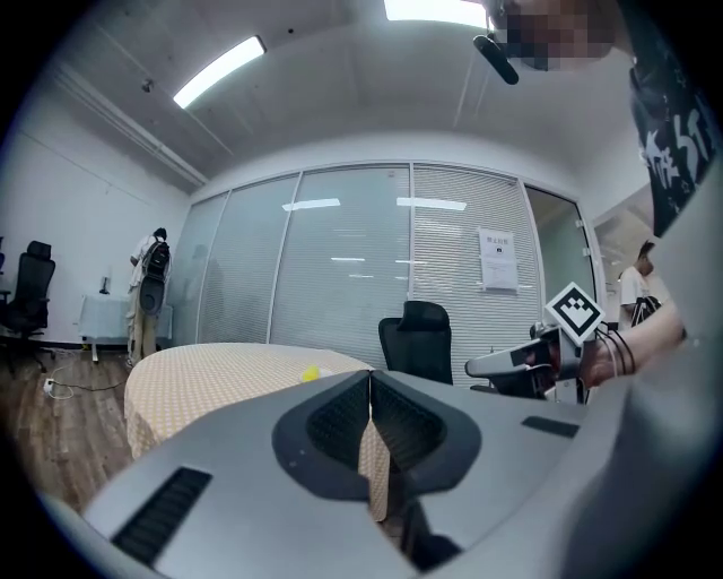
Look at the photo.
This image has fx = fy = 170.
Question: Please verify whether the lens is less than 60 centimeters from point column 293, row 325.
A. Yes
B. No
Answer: B

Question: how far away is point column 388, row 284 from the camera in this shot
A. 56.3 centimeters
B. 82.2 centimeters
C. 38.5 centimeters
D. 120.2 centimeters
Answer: D

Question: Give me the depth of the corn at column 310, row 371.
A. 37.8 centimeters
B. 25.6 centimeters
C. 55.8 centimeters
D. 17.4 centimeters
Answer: C

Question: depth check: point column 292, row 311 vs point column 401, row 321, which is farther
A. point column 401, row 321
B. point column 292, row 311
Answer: B

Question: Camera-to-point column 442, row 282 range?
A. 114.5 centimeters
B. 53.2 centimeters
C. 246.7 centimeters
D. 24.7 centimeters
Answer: A

